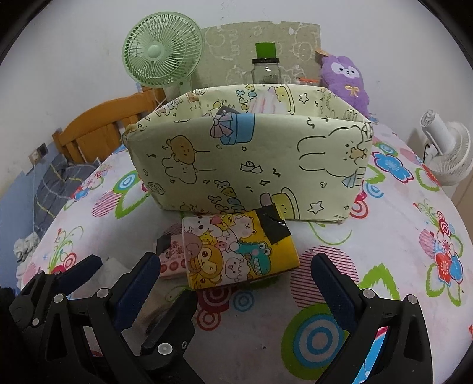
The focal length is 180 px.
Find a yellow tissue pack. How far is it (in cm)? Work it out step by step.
Position in the image: (236, 251)
Endpoints: (184, 254), (291, 237)
Apparent span = sqrt((291 - 184)**2 + (254 - 237)**2) = 108 px
Real span ~ 7.3 cm
Distance = focal length * real span / apparent span = 180 * 7.3 / 108 = 12.2 cm
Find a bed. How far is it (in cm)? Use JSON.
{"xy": [384, 242], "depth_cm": 12.7}
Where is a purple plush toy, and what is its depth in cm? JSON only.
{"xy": [346, 80], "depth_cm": 33.9}
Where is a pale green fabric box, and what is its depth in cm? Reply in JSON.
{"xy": [251, 165], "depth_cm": 12.4}
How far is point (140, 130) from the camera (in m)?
0.12
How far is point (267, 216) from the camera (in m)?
0.13
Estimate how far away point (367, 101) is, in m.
0.35
